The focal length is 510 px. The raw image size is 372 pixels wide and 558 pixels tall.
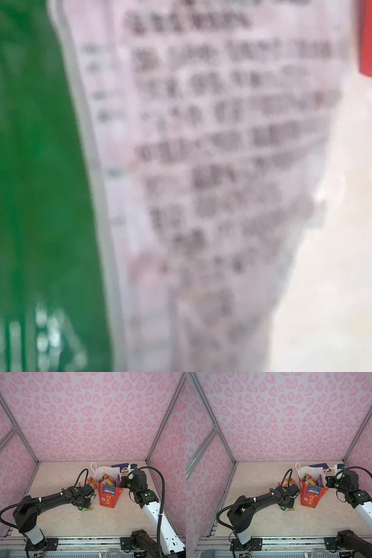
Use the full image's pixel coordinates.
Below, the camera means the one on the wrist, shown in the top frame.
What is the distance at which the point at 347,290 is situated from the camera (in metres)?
0.190

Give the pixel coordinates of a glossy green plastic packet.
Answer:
(3, 185)

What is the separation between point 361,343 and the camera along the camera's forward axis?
19.8 centimetres

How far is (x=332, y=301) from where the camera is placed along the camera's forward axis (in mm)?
190

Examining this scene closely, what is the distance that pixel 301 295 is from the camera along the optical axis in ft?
0.609

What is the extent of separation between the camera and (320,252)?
18.2cm
